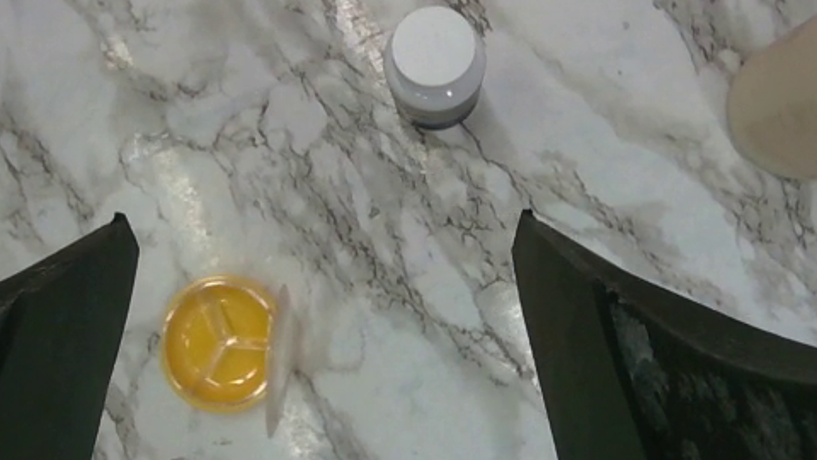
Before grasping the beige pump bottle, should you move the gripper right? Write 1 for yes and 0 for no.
1
